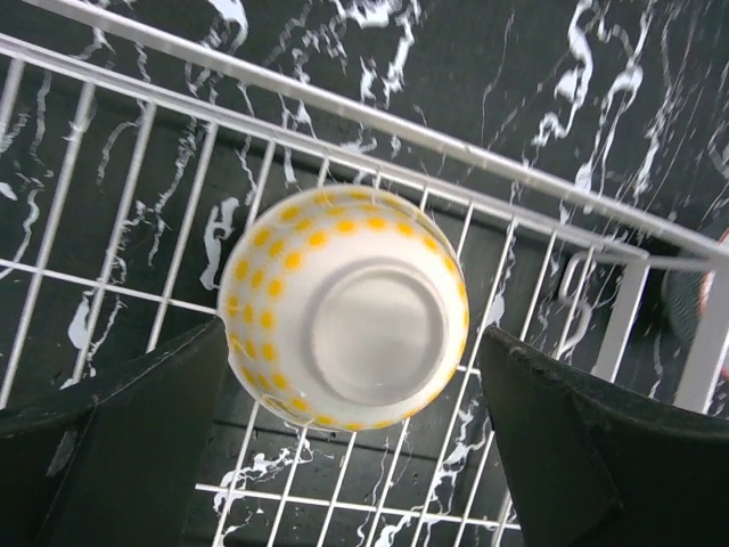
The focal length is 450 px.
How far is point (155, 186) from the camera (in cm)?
23.6
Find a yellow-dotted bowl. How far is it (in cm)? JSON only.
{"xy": [343, 304], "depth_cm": 16.3}
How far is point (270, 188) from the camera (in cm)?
25.0
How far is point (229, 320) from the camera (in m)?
0.191
